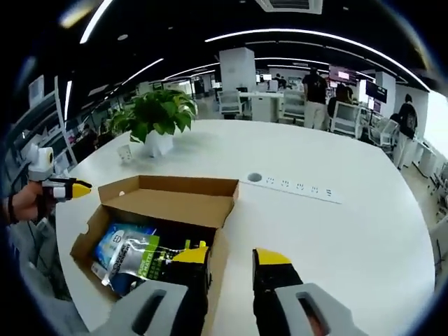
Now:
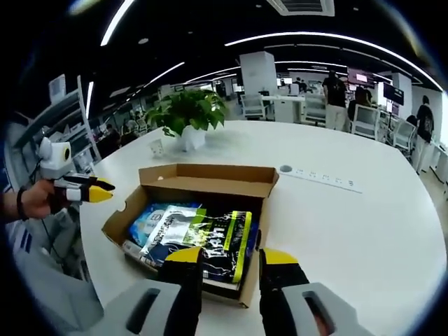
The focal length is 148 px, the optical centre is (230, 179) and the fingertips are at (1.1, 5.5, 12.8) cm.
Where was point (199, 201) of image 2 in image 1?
[153, 225]
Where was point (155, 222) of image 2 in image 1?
[116, 246]
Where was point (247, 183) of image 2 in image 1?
[208, 197]
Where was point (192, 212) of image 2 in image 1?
[147, 239]
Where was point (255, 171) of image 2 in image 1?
[217, 184]
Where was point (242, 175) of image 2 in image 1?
[203, 188]
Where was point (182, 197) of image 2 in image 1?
[140, 218]
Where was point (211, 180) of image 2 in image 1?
[171, 196]
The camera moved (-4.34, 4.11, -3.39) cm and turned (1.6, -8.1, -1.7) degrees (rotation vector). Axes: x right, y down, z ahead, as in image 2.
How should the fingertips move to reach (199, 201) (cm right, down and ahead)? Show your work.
Same point in image 1: (153, 225)
Lens distortion: too large to triangulate
Depth by eye ≈ 27.0 cm
Right of the camera ≈ -5.9 cm
Down from the camera ≈ 4.1 cm
Offset = (right, down, depth) - fingertips = (-5.9, 4.1, 27.0) - (1.1, 5.5, 12.8) = (-7.0, -1.4, 14.2) cm
Between the fingers? no
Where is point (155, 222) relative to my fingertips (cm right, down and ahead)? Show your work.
Same point in image 1: (116, 246)
Lens distortion: too large to triangulate
Depth by eye ≈ 26.8 cm
Right of the camera ≈ -15.6 cm
Down from the camera ≈ 9.0 cm
Offset = (right, down, depth) - fingertips = (-15.6, 9.0, 26.8) - (1.1, 5.5, 12.8) = (-16.7, 3.5, 14.0) cm
Between the fingers? no
